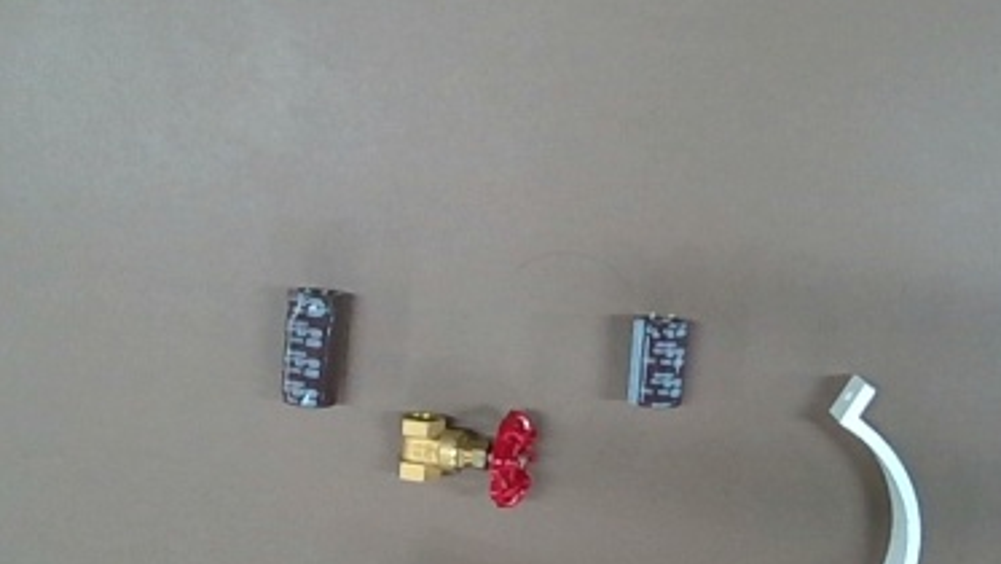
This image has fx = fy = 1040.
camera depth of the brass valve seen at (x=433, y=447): 22.1 inches
